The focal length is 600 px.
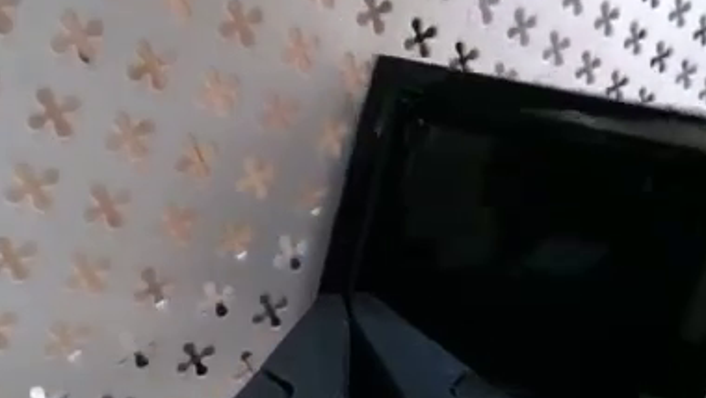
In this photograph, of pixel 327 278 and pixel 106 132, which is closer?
pixel 106 132

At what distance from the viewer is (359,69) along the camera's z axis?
0.110 meters

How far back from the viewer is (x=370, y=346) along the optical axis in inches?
3.23

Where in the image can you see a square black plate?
(562, 252)

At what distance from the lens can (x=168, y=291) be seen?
99 millimetres

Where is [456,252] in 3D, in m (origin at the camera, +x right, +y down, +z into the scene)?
(0.019, 0.010, 0.115)

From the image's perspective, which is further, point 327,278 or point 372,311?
point 327,278

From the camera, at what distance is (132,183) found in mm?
92

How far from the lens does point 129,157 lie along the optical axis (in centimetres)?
9.1

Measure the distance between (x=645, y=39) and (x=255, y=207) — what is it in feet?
0.338

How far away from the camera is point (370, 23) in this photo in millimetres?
109

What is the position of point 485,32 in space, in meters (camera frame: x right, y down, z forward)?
(0.026, -0.033, 0.123)

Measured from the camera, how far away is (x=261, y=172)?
0.104 m

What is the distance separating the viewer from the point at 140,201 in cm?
9.3

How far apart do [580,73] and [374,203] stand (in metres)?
0.061

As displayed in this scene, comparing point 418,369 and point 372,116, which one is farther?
point 372,116

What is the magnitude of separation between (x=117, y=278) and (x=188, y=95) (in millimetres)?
32
